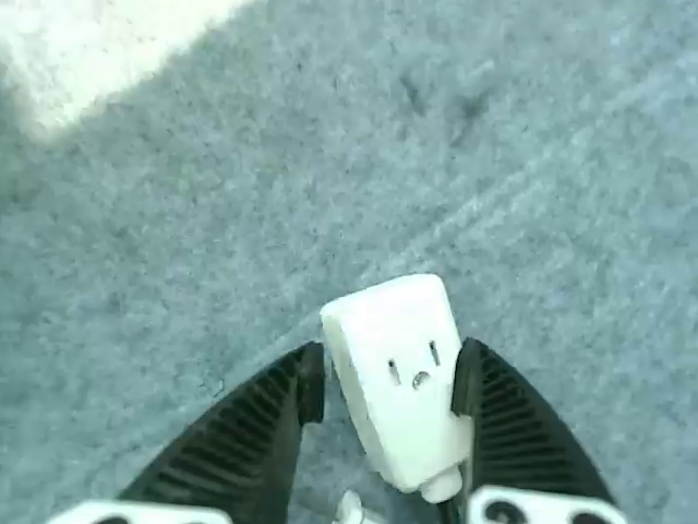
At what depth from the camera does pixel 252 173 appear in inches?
5.63

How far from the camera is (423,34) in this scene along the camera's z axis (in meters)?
0.145

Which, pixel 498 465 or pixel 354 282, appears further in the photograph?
pixel 354 282

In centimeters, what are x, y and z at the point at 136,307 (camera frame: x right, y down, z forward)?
(-6.5, 1.3, 14.2)

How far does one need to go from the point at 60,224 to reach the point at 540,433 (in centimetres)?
13.6

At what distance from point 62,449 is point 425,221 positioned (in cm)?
12.5

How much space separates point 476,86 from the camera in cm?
14.6

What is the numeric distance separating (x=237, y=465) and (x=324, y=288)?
0.214 ft

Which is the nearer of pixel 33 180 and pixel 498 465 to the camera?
pixel 498 465

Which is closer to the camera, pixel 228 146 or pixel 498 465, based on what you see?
pixel 498 465

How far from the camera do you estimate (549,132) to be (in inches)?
5.85

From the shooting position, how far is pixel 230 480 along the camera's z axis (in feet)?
0.277

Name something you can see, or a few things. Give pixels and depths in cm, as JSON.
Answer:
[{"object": "white rectangular outlet socket block", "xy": [397, 383], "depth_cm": 12.8}]

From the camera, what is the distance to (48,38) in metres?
0.139

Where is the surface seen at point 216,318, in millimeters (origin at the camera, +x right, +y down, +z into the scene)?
(-43, 16, 143)

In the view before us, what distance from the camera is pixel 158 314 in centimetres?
14.3

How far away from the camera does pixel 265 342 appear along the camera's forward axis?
5.69 inches

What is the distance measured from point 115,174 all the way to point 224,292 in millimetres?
45
